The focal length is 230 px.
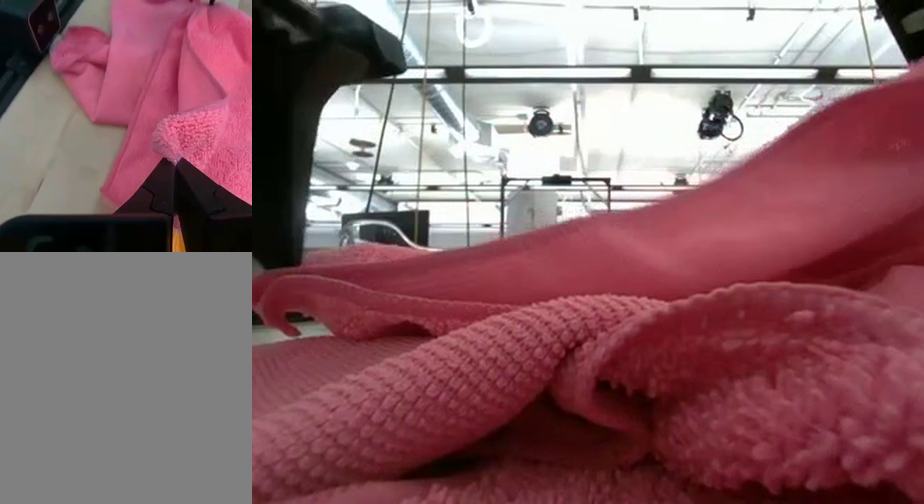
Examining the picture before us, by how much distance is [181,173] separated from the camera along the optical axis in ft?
0.278

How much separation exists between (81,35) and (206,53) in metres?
0.128

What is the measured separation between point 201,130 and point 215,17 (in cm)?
16.0

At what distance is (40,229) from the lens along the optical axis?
1.45 inches

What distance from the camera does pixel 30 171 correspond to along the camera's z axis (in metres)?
0.192

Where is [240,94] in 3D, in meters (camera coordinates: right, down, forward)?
(0.100, -0.028, 0.188)

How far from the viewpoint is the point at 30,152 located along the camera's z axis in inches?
7.82

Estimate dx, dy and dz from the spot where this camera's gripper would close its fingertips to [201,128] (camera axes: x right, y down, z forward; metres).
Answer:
(0.019, -0.018, 0.019)

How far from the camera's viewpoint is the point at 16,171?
19.1cm

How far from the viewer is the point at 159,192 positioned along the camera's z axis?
69 millimetres

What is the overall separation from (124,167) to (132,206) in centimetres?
12.7

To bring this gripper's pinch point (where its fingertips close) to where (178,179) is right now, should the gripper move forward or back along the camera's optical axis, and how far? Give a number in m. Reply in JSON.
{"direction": "back", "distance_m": 0.022}

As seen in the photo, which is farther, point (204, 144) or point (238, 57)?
point (238, 57)

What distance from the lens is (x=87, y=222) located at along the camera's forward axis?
0.117 ft

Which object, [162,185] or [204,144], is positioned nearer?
[162,185]

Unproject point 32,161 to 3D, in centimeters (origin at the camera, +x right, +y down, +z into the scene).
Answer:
(-7.5, 2.9, 19.6)

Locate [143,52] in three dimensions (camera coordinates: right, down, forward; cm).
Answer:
(2.0, -7.8, 24.1)

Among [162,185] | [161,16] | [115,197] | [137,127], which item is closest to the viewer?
[162,185]

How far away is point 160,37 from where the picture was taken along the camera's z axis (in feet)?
0.837

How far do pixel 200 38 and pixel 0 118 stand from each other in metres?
0.196

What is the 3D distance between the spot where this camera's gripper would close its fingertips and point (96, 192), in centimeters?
10.3

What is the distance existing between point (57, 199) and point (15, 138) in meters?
0.063

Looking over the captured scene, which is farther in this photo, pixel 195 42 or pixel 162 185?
pixel 195 42

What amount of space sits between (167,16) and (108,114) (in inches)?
5.96

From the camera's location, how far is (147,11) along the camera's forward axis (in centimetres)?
27.4

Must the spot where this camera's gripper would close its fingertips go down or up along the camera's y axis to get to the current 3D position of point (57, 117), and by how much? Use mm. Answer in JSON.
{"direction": "up", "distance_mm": 27}

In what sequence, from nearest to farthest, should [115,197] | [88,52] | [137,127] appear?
1. [115,197]
2. [137,127]
3. [88,52]
